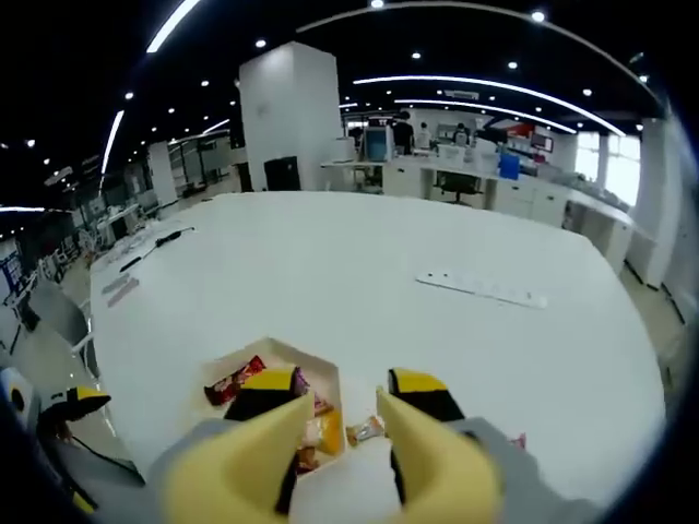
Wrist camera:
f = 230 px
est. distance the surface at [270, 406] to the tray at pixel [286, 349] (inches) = 9.4
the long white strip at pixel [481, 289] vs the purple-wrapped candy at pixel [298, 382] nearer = purple-wrapped candy
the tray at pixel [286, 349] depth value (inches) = 11.4
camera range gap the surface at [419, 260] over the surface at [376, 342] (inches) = 7.5
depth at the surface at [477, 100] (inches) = 148.8
